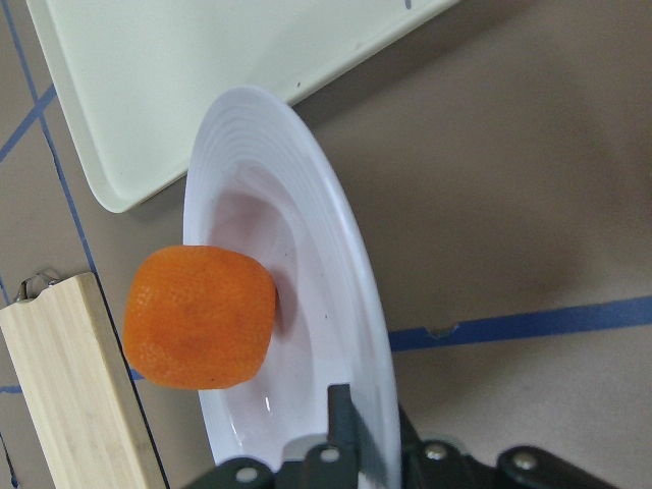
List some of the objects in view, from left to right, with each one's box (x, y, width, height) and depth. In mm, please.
1. wooden cutting board: [0, 273, 166, 216], 438 mm
2. white tray: [29, 0, 427, 212], 301 mm
3. orange fruit: [123, 246, 153, 143], 202 mm

